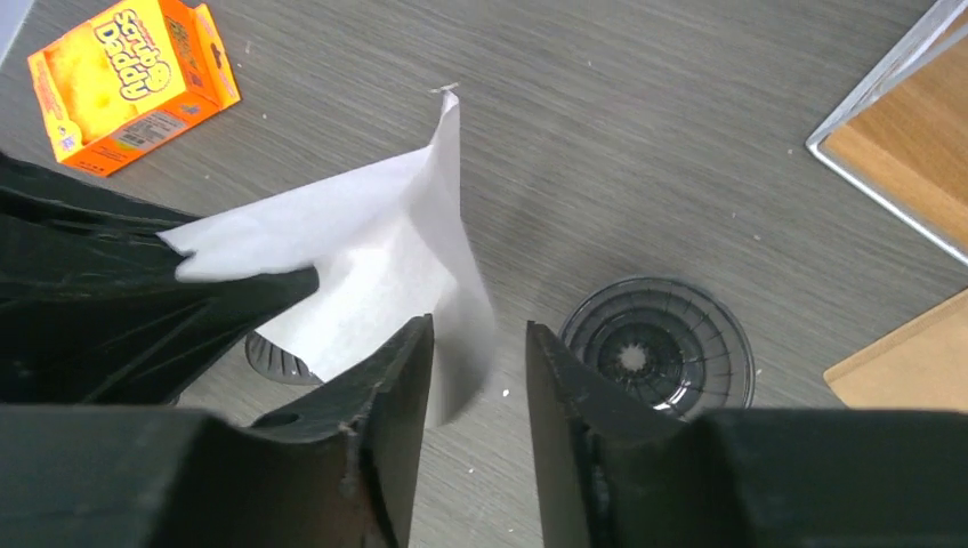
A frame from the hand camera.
Distance from the end of the fingers to the orange box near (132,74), please. Use centimeters. Reply in plain English.
Answer: 41.9 cm in a straight line.
